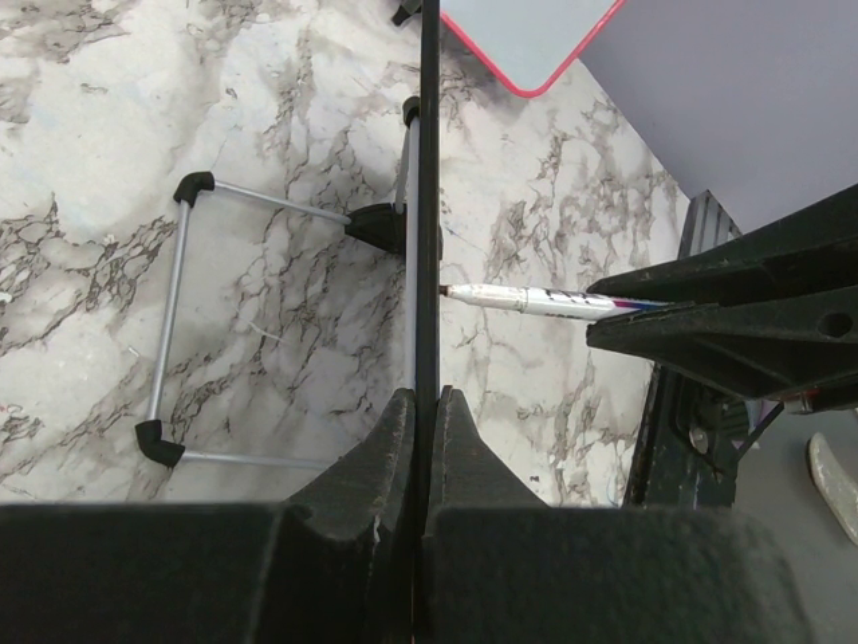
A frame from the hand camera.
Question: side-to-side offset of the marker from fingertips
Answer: Right by 4.2 centimeters

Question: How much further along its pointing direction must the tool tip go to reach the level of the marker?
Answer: 6.1 centimeters

